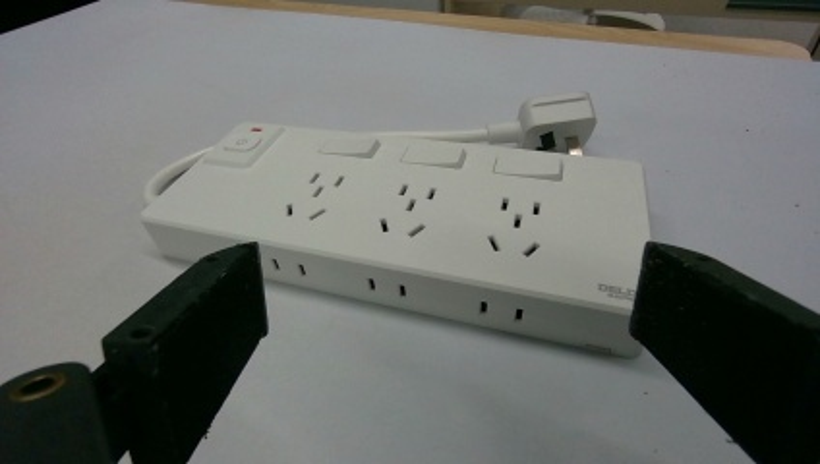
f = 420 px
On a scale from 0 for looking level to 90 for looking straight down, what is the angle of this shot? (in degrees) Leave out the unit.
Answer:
44
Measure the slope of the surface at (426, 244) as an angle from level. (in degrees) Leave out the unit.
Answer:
3
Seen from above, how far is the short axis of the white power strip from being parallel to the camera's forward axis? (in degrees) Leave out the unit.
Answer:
17
